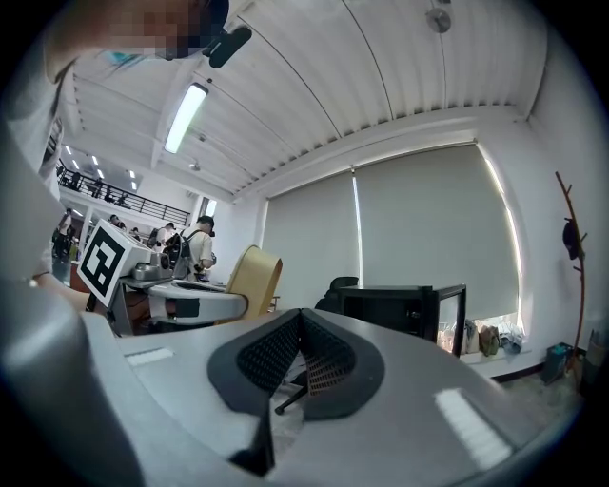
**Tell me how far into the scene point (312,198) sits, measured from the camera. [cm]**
roughly 210.6 centimeters

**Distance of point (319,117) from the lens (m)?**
roughly 1.397 meters

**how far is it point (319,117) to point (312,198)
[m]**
roughly 1.093 meters

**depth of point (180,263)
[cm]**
roughly 104.2 centimeters

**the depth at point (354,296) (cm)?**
roughly 57.4 centimeters

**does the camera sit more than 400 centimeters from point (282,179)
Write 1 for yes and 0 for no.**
0

